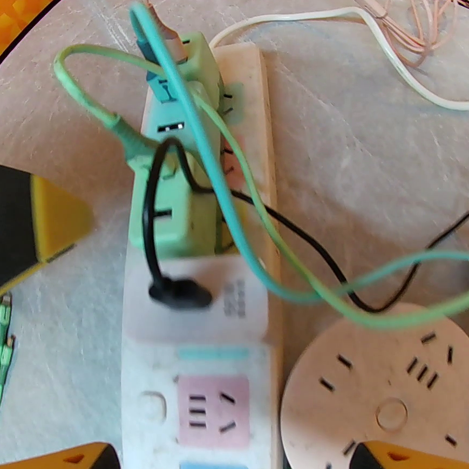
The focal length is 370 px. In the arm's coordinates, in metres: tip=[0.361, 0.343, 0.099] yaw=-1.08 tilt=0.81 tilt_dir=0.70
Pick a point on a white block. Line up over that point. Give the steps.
White block: pixel (228, 311)
Where the gripper would land: (258, 423)
Offset right in the image ≈ -0.012 m
Offset up in the image ≈ 0.050 m
Image right, in the arm's axes = (cos(yaw), sin(yaw)) = (cos(-1.08), sin(-1.08)) = (0.471, -0.882)
Image up, in the arm's axes = (-sin(yaw), cos(yaw)) = (0.882, 0.471)
Move = offset right × image right + offset up × image up = -0.012 × (0.471, -0.882) + 0.050 × (0.882, 0.471) = (0.038, 0.034) m
Target = tip + move = (0.361, 0.343) + (0.038, 0.034) = (0.399, 0.377) m
Length of the move = √(0.038² + 0.034²) = 0.051 m
Lined up to begin with (within 0.02 m)? 0.051 ≥ 0.02, so no
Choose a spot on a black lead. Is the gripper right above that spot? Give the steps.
Black lead: pixel (179, 292)
Where the gripper would land: (258, 423)
Offset right in the image ≈ -0.030 m
Offset up in the image ≈ 0.057 m
Image right, in the arm's axes = (cos(yaw), sin(yaw)) = (cos(-1.08), sin(-1.08)) = (0.471, -0.882)
Image up, in the arm's axes = (-sin(yaw), cos(yaw)) = (0.882, 0.471)
Move = offset right × image right + offset up × image up = -0.030 × (0.471, -0.882) + 0.057 × (0.882, 0.471) = (0.036, 0.053) m
Target = tip + move = (0.361, 0.343) + (0.036, 0.053) = (0.397, 0.396) m
Length of the move = √(0.036² + 0.053²) = 0.064 m
Lined up (within 0.02 m)? 0.064 ≥ 0.02, so no
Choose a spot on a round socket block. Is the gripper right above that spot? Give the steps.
Round socket block: pixel (384, 392)
Where the gripper would land: (258, 423)
Offset right in the image ≈ 0.057 m
Offset up in the image ≈ 0.011 m
Image right, in the arm's axes = (cos(yaw), sin(yaw)) = (cos(-1.08), sin(-1.08)) = (0.471, -0.882)
Image up, in the arm's axes = (-sin(yaw), cos(yaw)) = (0.882, 0.471)
Move = offset right × image right + offset up × image up = 0.057 × (0.471, -0.882) + 0.011 × (0.882, 0.471) = (0.037, -0.045) m
Target = tip + move = (0.361, 0.343) + (0.037, -0.045) = (0.398, 0.298) m
Length of the move = √(0.037² + (-0.045)²) = 0.058 m
Lined up (within 0.02 m)? 0.058 ≥ 0.02, so no
